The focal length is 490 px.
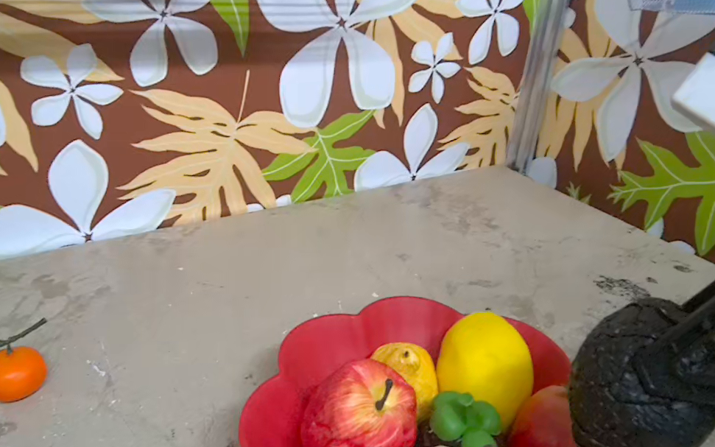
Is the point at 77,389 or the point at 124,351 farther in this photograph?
the point at 124,351

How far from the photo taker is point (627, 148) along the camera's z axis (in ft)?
2.580

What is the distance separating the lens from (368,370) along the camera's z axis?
306 millimetres

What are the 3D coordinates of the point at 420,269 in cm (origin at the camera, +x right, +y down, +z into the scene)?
(6.8, 4.9, 56.7)

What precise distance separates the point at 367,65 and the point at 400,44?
6.1 cm

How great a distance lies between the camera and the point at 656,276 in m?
0.596

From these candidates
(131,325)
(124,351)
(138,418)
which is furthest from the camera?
(131,325)

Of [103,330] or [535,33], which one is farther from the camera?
[535,33]

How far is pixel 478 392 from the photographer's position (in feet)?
1.114

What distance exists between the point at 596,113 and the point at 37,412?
0.827 metres

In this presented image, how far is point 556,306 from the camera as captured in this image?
524 mm

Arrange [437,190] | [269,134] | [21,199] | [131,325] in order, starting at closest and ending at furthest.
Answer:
[131,325] → [21,199] → [269,134] → [437,190]

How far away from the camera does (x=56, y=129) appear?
0.533m

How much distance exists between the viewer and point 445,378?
0.355 meters

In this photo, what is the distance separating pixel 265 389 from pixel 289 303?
0.570 feet

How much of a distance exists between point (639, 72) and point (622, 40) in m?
0.052

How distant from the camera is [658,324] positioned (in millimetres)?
225

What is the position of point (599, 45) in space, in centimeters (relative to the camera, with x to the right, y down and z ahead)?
(36.6, -25.3, 79.7)

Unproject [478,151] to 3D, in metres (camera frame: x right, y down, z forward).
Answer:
(0.209, -0.118, 0.901)

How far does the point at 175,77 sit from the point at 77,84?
10.7 cm

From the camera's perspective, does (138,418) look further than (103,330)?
No

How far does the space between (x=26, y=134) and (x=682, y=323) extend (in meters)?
0.598

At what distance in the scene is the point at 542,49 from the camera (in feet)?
2.821
